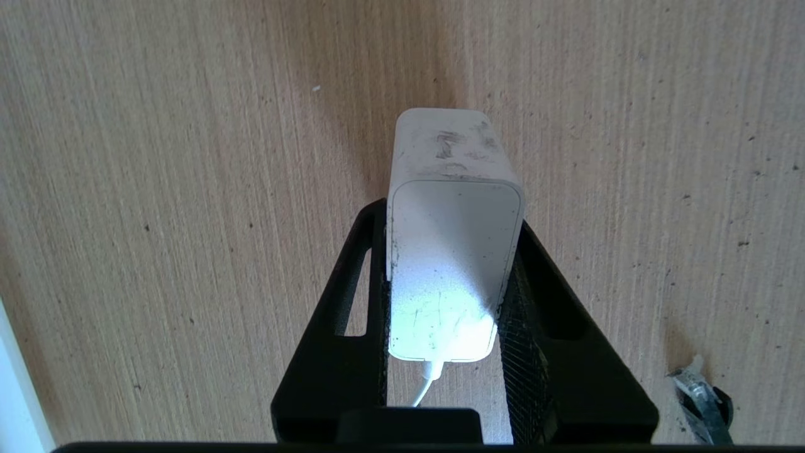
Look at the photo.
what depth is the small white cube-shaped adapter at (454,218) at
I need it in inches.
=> 3.6 inches.
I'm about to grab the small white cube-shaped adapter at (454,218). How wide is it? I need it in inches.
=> 1.2 inches.
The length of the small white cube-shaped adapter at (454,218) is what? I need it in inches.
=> 2.9 inches.
